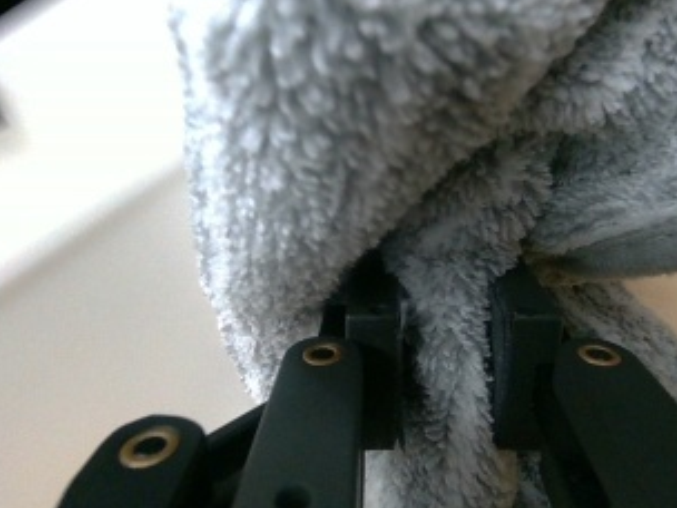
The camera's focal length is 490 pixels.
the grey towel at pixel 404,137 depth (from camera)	2.5in.
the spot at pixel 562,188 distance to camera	3.3in.
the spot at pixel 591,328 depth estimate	3.8in.
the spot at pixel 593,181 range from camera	3.2in.
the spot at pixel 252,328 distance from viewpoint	3.6in.
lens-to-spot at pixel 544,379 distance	2.6in.
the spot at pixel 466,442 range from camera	3.1in.
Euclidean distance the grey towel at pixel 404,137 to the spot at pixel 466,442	2.0in.
